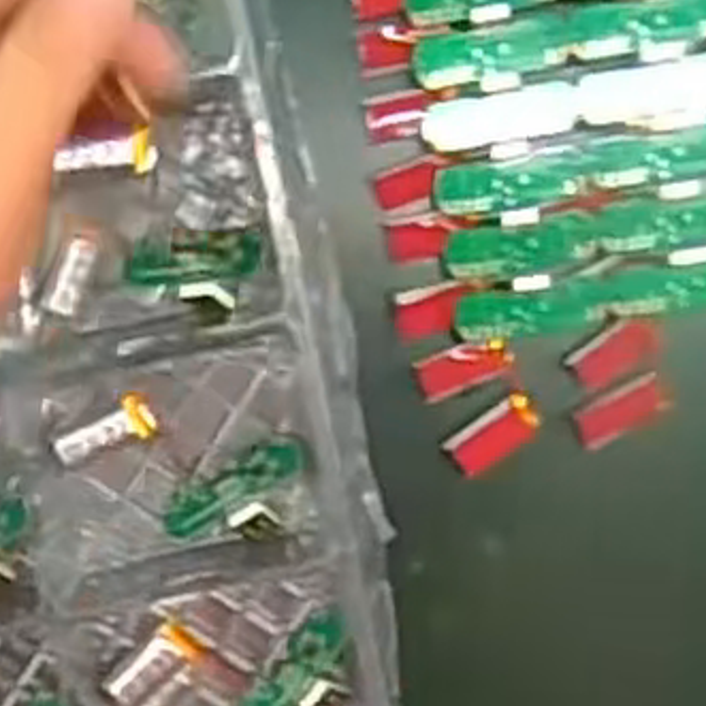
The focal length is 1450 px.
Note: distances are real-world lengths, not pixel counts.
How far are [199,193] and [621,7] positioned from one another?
0.479ft

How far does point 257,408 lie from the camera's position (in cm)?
46.7

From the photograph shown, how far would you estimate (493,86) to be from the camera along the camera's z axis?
1.538 ft

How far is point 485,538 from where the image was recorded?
0.501 m

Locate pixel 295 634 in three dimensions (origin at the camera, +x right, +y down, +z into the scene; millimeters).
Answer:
(-18, 89, 460)

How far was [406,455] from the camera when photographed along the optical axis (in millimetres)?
496

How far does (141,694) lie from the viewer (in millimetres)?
455

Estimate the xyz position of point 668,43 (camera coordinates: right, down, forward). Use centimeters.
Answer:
(9.9, -9.8, 47.1)

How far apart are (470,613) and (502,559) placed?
0.85 inches

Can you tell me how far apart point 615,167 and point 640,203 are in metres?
0.014

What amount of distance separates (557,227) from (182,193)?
12.2 cm

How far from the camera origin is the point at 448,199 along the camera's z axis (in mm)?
479

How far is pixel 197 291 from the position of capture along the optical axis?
444 millimetres

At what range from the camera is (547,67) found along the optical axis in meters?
0.472

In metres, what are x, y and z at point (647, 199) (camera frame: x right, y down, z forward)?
(0.094, -0.049, 0.476)

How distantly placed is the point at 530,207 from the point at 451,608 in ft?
0.460

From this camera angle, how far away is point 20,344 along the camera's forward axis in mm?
457
